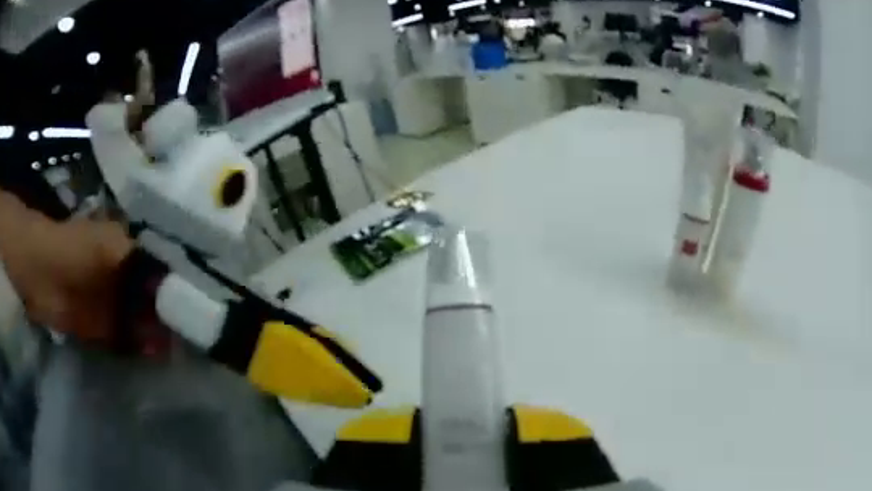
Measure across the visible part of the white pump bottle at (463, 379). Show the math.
Actual size ≈ 2.7 cm
Endpoints: (422, 379), (501, 379)
Size in the image = 501 − 422 = 79 px
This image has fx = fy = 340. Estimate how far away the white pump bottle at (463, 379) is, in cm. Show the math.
Depth = focal length × actual size / size in the image = 340 × 2.7 / 79 = 11.6 cm
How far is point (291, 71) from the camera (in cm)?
47.7
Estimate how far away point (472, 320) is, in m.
0.124
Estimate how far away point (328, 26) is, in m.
3.395
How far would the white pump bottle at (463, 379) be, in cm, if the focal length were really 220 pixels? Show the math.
Depth = focal length × actual size / size in the image = 220 × 2.7 / 79 = 7.5 cm
